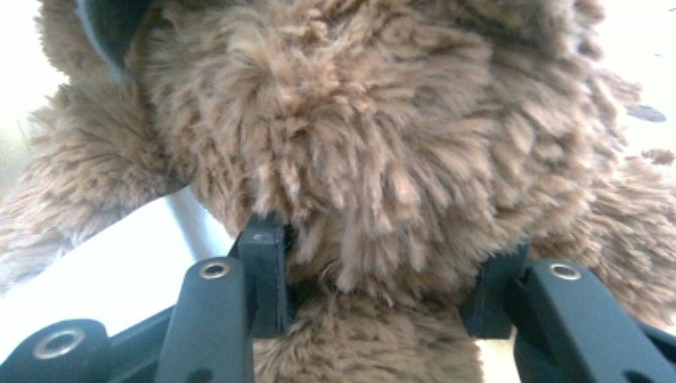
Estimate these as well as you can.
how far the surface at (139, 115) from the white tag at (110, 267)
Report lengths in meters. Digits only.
0.047
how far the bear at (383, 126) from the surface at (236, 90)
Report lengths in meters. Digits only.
0.035
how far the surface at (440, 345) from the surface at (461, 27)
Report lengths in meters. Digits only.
0.070
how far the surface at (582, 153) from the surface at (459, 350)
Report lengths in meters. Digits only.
0.051
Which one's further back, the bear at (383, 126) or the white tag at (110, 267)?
white tag
